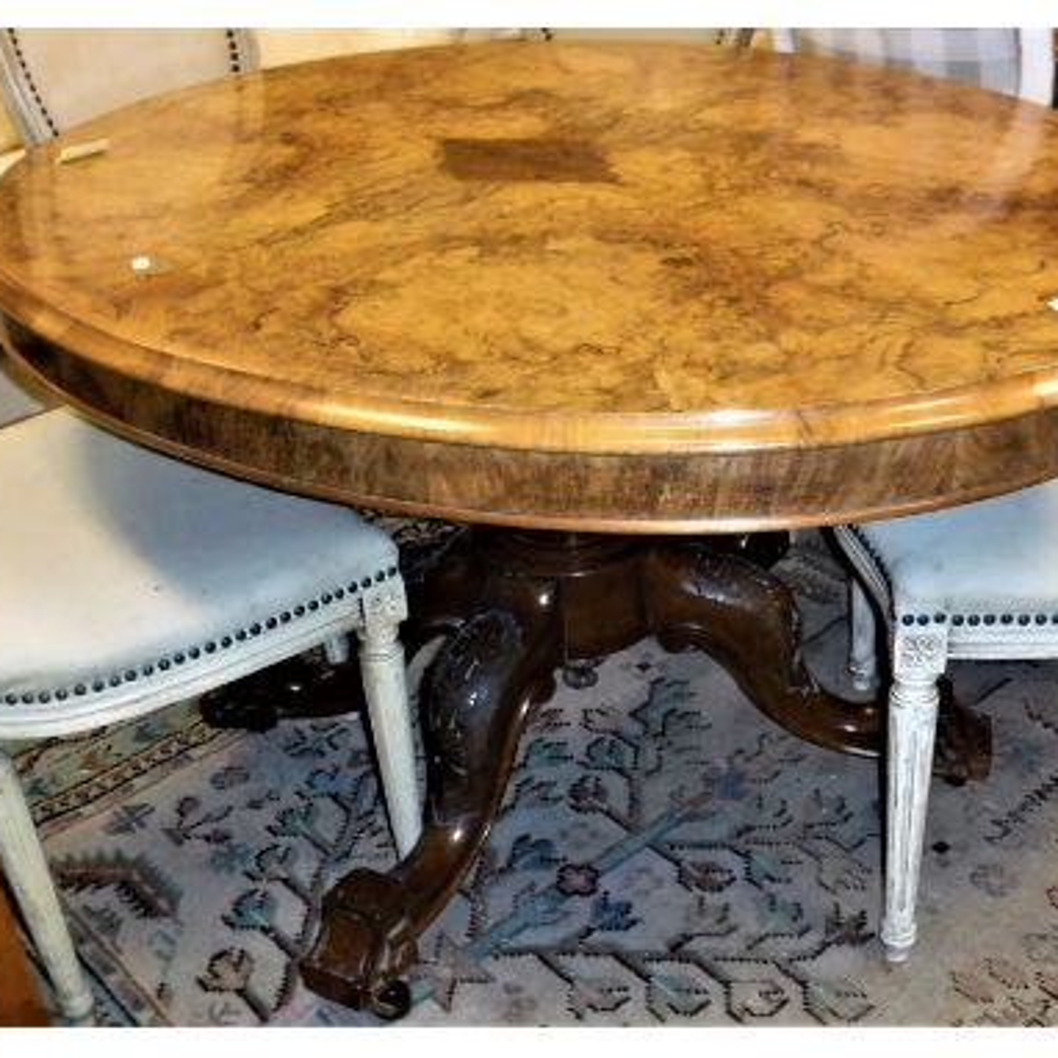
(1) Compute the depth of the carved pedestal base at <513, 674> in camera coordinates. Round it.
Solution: About 3.0 m
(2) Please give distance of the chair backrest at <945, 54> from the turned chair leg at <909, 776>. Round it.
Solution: About 1.1 m
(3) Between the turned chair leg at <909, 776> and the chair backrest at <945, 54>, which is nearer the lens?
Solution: The turned chair leg
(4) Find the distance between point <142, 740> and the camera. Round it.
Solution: About 3.3 m
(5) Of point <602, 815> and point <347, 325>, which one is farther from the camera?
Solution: Point <602, 815>
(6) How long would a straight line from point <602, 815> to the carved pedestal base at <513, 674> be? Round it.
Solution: About 0.3 m
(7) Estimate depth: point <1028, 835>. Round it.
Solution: About 3.1 m
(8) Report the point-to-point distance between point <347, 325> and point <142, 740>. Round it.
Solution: About 1.1 m
